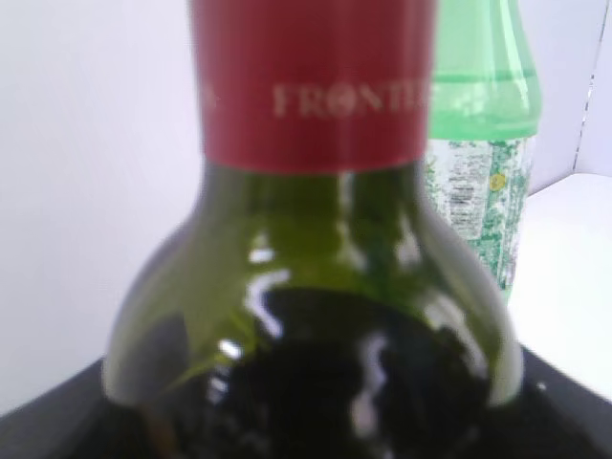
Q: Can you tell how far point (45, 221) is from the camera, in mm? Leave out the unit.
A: 218
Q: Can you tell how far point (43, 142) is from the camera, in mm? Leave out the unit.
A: 207
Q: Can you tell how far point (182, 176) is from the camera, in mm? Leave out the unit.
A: 258
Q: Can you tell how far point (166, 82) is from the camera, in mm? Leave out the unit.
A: 236
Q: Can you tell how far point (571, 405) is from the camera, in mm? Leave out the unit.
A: 74
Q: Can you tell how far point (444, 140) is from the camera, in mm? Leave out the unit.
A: 152
